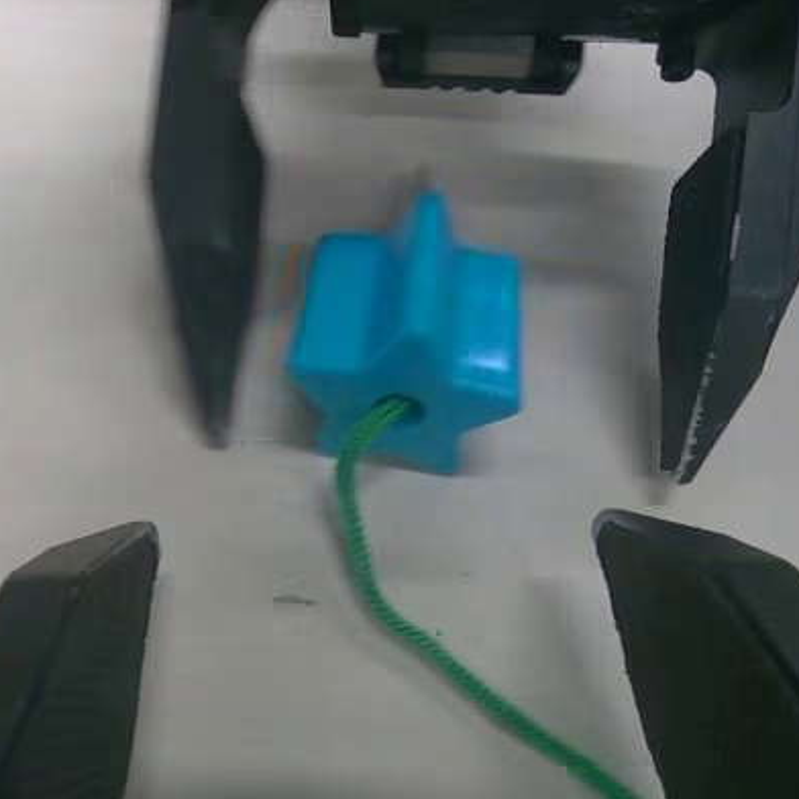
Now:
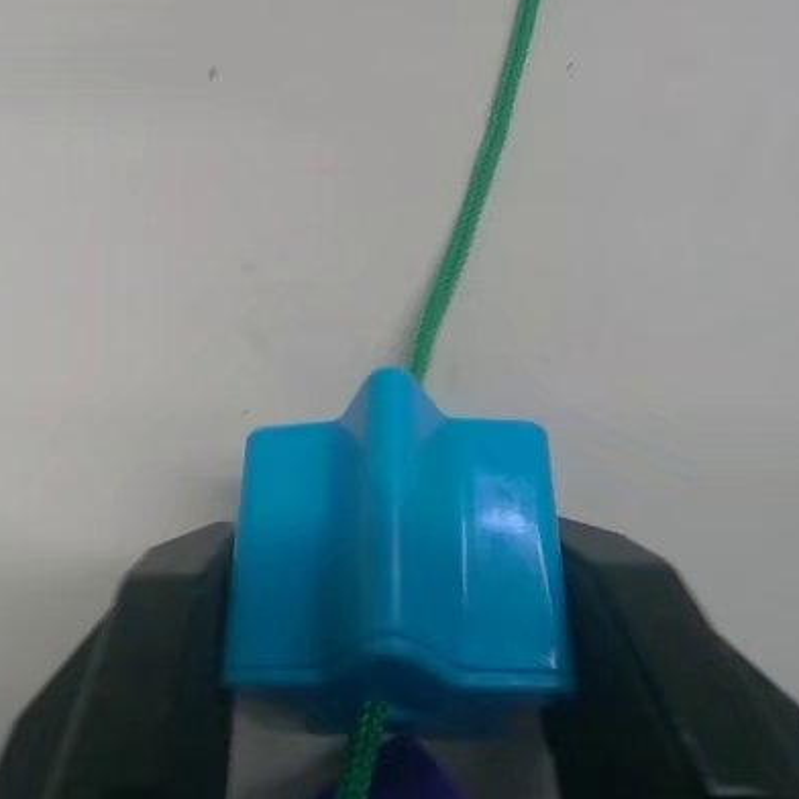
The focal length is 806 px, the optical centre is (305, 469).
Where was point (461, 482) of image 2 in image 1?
moved
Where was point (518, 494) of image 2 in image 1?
moved
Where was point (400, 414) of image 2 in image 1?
moved
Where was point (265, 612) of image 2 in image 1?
moved
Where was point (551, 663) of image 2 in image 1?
moved
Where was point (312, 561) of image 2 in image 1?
moved
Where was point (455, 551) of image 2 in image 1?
moved
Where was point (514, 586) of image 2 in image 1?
moved
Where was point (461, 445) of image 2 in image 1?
moved
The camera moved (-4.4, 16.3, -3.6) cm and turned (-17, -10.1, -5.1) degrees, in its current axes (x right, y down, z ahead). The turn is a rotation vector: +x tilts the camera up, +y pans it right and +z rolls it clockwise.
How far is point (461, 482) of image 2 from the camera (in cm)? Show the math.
Match in image 1: it moved, so can't triangulate
Depth by eye ≈ 8.0 cm
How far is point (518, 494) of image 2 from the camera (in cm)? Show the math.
Match in image 1: it moved, so can't triangulate
Depth by eye ≈ 8.1 cm
